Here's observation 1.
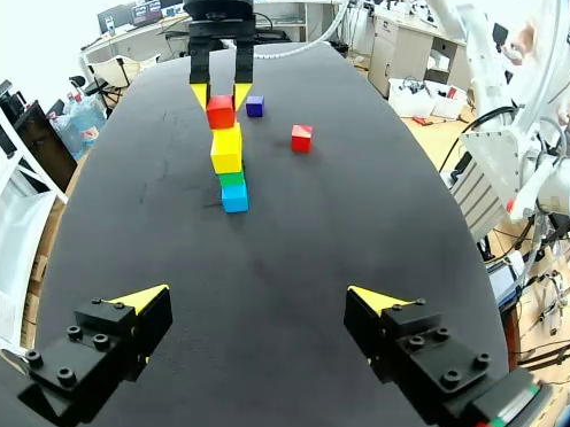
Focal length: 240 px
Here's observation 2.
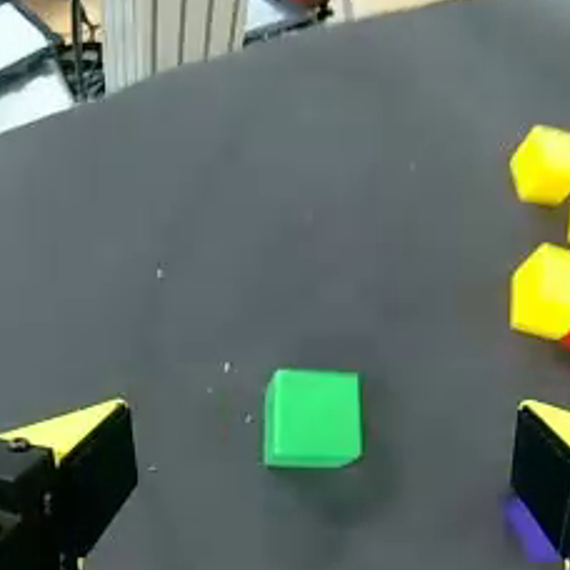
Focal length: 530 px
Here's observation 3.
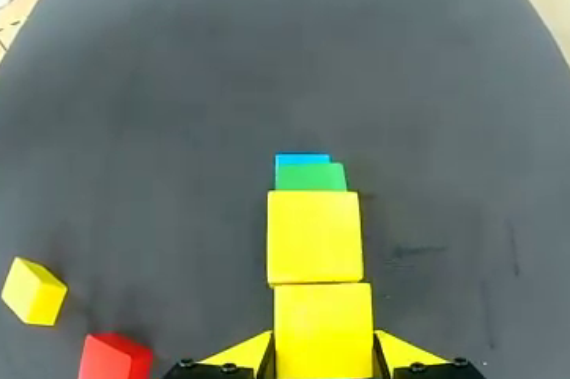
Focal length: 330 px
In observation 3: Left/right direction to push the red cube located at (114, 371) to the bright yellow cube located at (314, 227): right.
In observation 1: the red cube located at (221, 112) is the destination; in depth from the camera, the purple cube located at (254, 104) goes closer
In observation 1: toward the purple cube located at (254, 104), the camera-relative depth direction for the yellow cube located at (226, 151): farther
